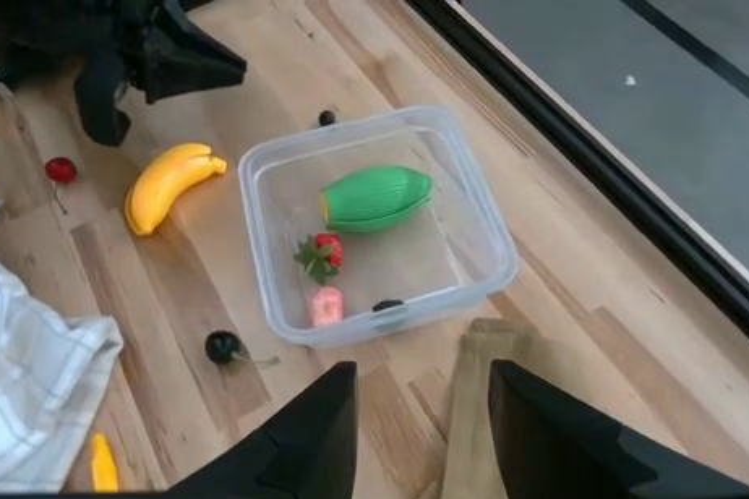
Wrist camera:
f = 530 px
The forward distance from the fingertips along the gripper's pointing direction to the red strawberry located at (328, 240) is 29.0 cm.
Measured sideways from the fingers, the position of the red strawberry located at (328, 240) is 5.0 cm left.
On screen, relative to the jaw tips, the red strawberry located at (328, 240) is higher.
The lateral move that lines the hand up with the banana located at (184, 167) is 17.8 cm left.
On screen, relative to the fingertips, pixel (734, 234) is higher.
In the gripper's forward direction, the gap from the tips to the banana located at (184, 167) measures 36.0 cm.
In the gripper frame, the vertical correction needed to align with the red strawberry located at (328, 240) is 4.8 cm down.
